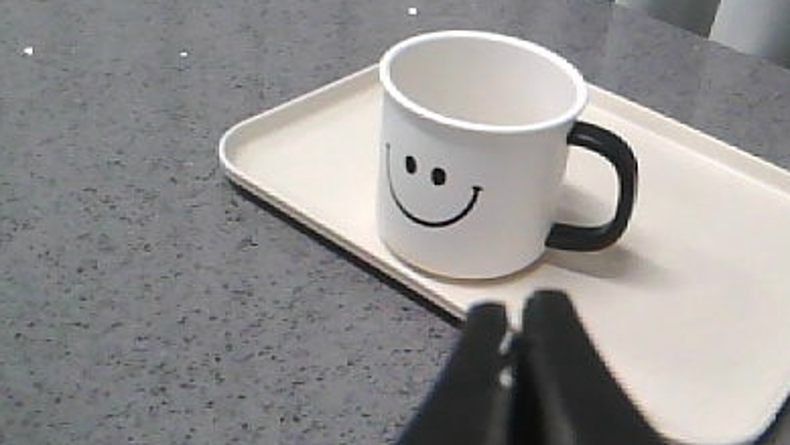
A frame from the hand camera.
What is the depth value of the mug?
Approximately 19.5 inches.

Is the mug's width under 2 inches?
No.

